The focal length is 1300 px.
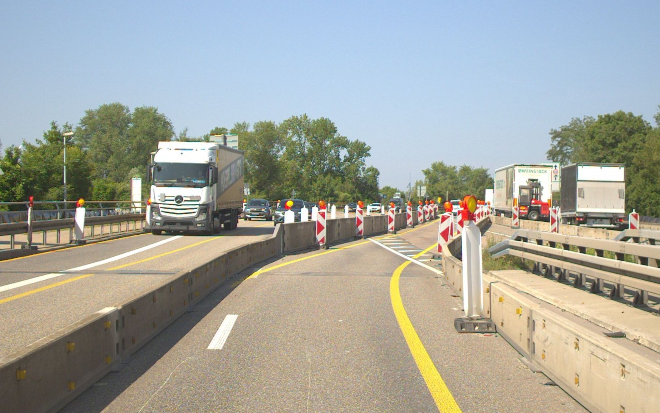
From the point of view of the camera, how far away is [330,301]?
739 inches

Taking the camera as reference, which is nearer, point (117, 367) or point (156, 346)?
point (117, 367)

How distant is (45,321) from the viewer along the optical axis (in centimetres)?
1562

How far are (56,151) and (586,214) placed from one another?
2540cm

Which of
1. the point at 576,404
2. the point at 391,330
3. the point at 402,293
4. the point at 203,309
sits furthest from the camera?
the point at 402,293

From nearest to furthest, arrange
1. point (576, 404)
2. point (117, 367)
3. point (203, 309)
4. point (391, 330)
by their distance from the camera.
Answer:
1. point (576, 404)
2. point (117, 367)
3. point (391, 330)
4. point (203, 309)

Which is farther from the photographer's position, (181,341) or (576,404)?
(181,341)

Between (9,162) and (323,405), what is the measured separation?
146ft

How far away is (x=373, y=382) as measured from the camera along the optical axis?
35.2ft

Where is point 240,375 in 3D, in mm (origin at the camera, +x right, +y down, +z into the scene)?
(-758, 1427, 11026)

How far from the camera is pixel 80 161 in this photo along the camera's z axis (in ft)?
200

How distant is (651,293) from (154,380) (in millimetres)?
8563

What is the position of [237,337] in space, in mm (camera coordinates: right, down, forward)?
(-1003, 1412, 14103)

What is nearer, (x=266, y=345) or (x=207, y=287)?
(x=266, y=345)

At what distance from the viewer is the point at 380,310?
57.4ft

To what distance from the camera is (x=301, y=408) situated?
366 inches

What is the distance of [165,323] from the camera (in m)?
13.9

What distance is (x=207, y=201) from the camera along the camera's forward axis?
53.7 meters

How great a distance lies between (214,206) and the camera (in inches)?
2118

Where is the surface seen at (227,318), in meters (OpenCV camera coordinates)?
(-1.27, 1.38, 16.09)

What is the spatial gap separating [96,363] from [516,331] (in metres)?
5.22

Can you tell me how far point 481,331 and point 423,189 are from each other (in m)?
61.1

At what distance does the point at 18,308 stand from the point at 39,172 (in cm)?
4268
